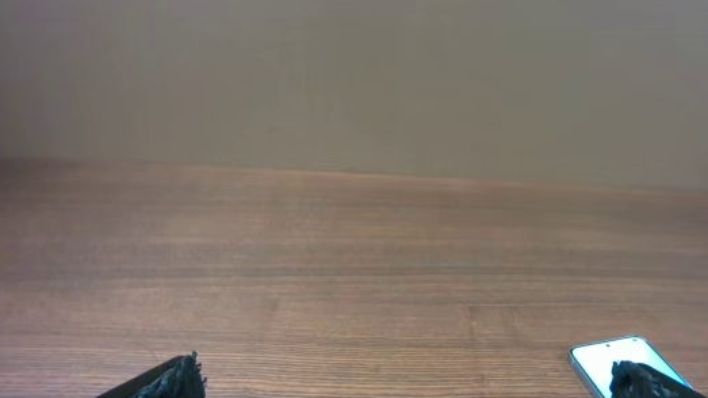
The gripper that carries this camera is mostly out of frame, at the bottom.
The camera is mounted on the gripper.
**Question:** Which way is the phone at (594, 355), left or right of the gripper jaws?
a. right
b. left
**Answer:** a.

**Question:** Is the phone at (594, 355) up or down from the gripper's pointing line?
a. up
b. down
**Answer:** b.

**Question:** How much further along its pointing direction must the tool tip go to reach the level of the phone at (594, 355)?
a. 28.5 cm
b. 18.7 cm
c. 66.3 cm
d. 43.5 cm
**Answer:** b.

